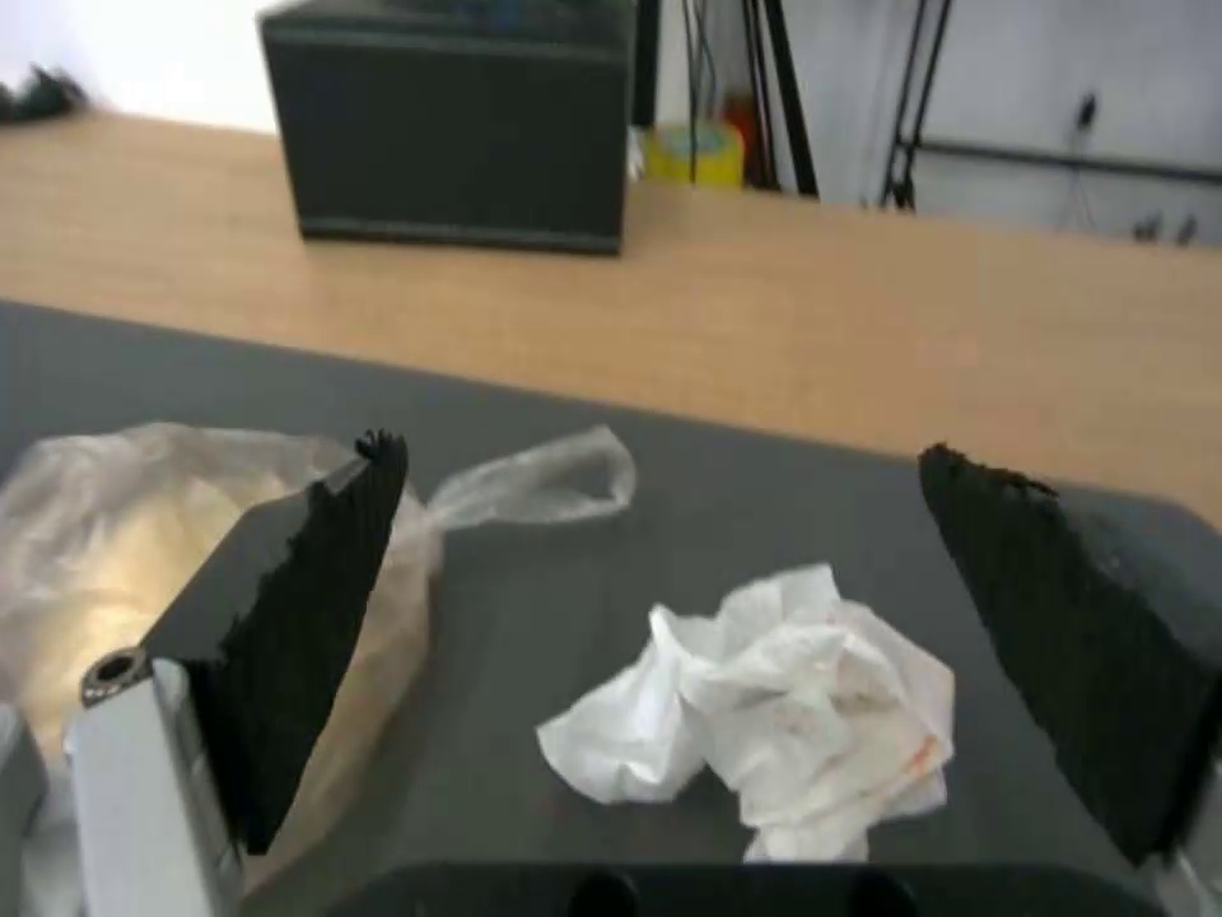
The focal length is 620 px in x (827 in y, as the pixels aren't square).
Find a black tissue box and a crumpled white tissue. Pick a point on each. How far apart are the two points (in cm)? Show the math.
Black tissue box: pixel (452, 119), depth ~ 33.7 cm
Crumpled white tissue: pixel (777, 706), depth ~ 14.2 cm
Difference across the image ~ 22.0 cm
Depth difference = 33.7 - 14.2 = 19.5 cm
Distance = sqrt(difference across the image**2 + depth difference**2) = sqrt(22.0**2 + 19.5**2) = 29.4 cm
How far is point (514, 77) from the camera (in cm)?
32.3
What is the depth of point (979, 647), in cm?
20.9
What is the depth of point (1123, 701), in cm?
8.0
